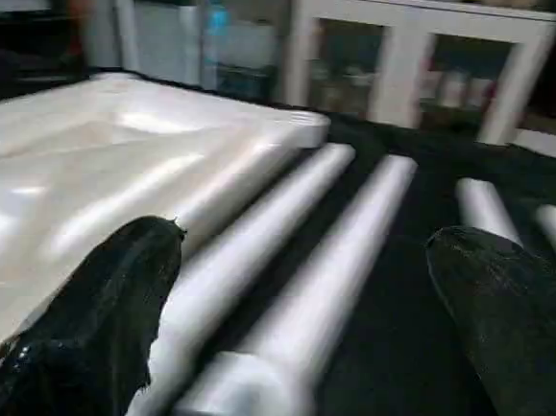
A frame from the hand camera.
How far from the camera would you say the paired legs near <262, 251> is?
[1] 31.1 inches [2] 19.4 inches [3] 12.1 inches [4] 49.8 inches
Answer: [3]
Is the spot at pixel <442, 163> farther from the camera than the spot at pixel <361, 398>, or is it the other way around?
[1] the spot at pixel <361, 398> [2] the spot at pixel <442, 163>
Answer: [2]
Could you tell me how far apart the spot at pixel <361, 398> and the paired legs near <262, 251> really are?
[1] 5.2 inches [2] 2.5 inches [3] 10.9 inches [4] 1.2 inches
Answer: [1]
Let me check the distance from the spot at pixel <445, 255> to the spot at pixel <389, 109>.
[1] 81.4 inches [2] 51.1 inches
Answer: [2]
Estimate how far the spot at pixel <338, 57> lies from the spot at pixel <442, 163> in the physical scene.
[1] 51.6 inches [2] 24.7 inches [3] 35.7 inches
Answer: [3]
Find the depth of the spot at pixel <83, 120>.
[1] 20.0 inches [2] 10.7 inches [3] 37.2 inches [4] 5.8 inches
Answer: [1]
